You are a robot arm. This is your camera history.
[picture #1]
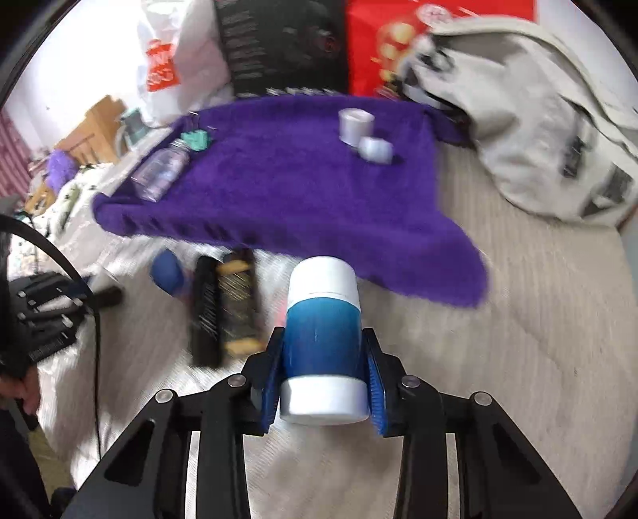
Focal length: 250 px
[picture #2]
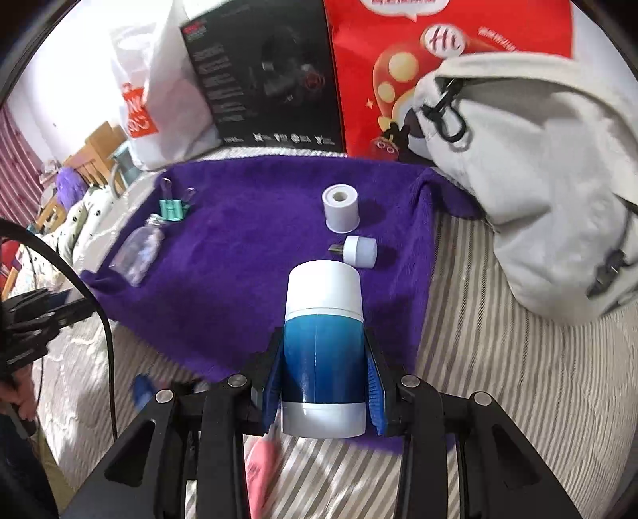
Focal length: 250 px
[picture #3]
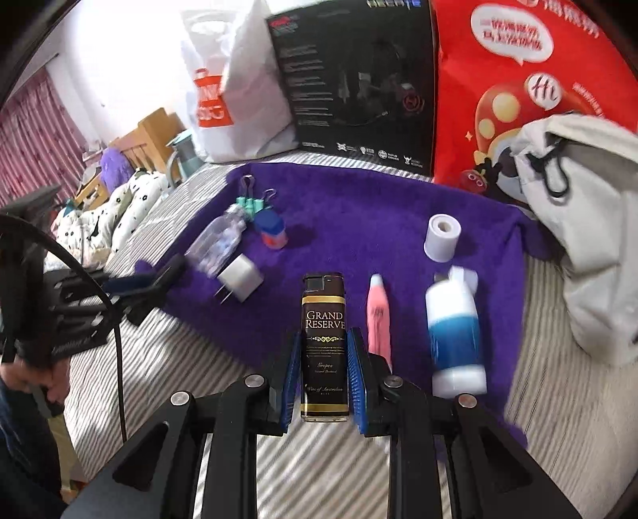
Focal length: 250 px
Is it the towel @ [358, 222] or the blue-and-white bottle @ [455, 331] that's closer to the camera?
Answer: blue-and-white bottle
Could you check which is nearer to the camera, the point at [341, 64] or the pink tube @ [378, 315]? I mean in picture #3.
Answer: pink tube @ [378, 315]
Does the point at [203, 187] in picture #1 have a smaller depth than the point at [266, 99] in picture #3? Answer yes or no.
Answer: yes
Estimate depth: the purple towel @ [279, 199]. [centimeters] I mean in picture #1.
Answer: 19.5
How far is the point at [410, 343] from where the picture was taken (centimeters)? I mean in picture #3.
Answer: 16.5
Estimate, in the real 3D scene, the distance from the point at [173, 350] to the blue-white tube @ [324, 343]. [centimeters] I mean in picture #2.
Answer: 14.4
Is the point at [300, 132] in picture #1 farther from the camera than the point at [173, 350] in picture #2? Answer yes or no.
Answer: yes
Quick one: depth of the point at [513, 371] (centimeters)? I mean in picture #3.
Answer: 10.8
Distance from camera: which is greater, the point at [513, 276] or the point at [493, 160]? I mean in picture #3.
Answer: point at [493, 160]
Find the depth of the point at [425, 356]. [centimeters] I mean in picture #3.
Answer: 15.7
